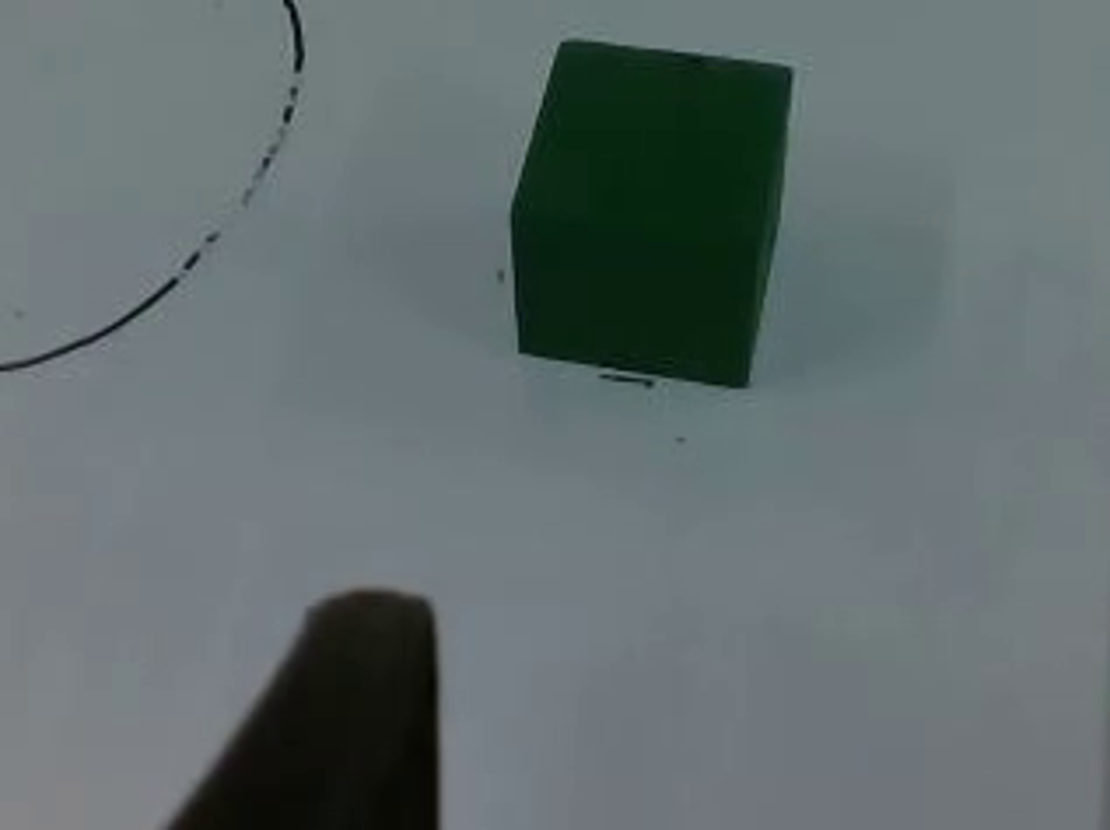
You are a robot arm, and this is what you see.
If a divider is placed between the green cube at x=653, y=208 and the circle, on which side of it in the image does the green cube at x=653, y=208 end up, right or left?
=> Right
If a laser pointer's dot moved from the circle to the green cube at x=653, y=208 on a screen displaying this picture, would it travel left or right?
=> Right
